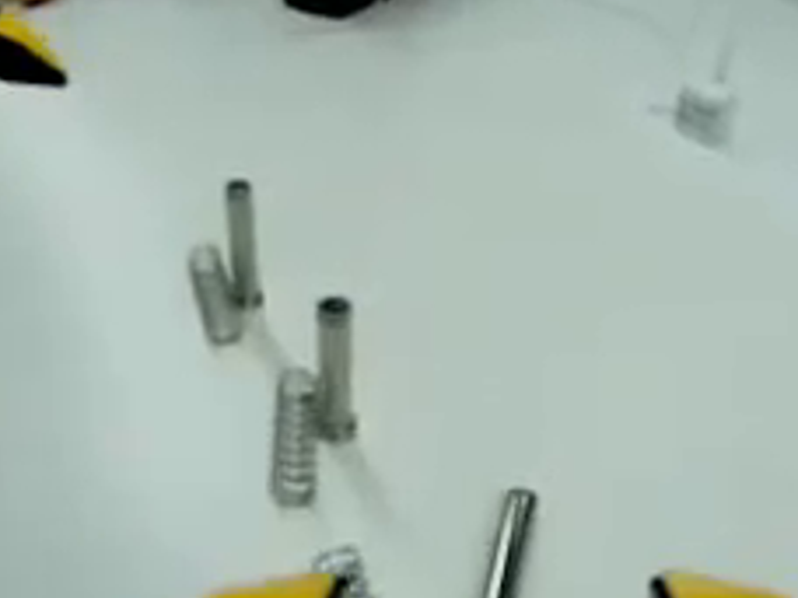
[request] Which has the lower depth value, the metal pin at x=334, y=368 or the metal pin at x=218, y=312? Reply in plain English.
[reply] Of the metal pin at x=334, y=368 and the metal pin at x=218, y=312, nearest the camera position is the metal pin at x=334, y=368.
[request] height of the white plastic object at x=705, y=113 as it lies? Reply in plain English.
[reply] In this pose, the height of the white plastic object at x=705, y=113 is 4.0 centimetres.
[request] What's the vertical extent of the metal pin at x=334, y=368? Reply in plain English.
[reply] The metal pin at x=334, y=368 stands 5.6 centimetres high.
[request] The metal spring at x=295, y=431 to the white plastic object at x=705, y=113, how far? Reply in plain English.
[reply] The distance separating the metal spring at x=295, y=431 and the white plastic object at x=705, y=113 is roughly 36.2 centimetres.
